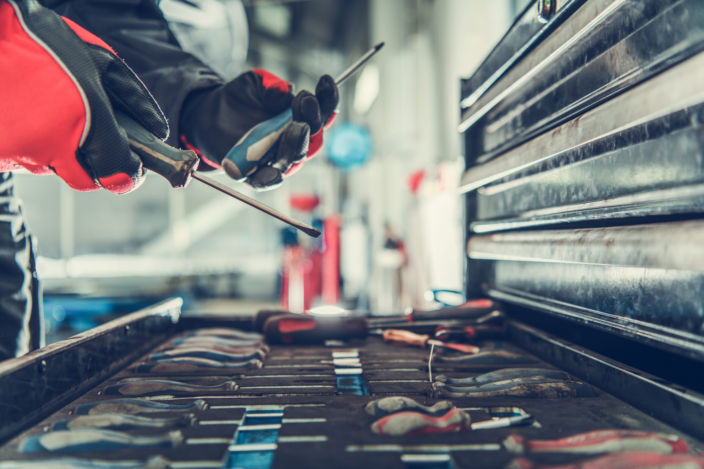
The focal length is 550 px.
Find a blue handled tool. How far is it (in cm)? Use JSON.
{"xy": [272, 131], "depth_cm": 57.4}
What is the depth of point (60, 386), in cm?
45.3
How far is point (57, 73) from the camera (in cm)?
40.1
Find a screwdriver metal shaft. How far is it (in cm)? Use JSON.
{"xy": [258, 205], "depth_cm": 50.1}
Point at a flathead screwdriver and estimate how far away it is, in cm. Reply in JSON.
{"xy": [186, 168], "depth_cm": 45.3}
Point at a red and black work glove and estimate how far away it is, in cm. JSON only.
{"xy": [251, 110], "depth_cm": 60.5}
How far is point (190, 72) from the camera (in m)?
0.611
